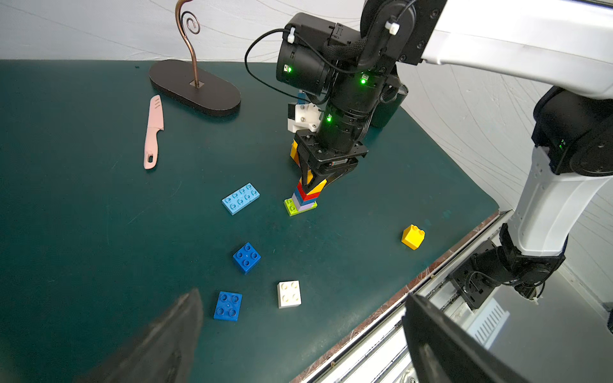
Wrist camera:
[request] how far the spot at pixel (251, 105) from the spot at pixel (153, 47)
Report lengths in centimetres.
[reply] I get 26.8 centimetres.
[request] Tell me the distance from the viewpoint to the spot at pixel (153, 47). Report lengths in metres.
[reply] The depth is 0.530 metres.
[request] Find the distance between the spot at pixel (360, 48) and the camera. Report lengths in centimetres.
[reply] It's about 22.2 centimetres away.
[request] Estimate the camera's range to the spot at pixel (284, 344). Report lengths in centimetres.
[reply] Approximately 30.8 centimetres.
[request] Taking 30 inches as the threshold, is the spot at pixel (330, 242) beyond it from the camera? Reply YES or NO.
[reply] NO
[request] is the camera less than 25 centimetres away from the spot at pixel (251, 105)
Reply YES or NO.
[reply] NO
